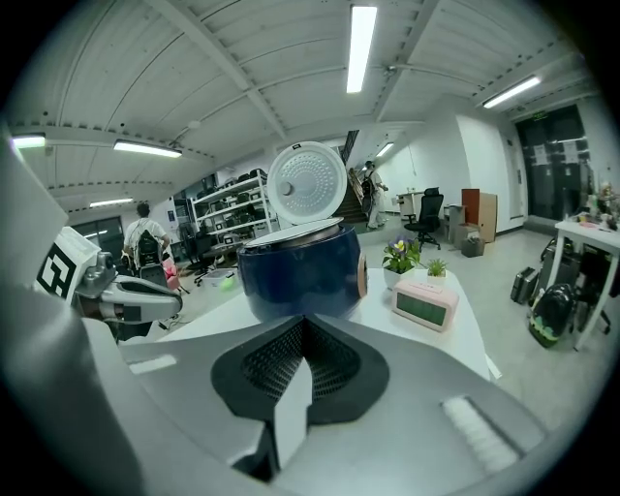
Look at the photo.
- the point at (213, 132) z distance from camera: 6.9 ft.
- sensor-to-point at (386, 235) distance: 10.7 ft.
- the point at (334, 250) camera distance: 0.8 ft.
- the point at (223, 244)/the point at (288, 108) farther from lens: The point at (223, 244).
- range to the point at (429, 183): 9.2 ft.
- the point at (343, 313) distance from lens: 0.8 ft.
